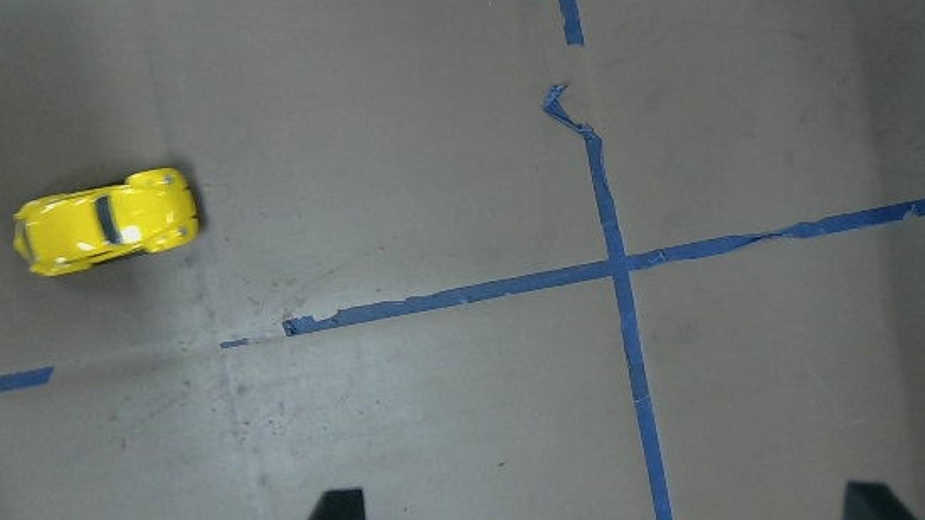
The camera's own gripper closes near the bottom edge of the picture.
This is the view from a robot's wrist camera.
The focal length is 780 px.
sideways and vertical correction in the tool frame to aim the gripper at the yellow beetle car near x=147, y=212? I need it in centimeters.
Left by 24.0 centimeters / up by 3.6 centimeters
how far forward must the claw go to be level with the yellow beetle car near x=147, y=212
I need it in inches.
11.5 inches
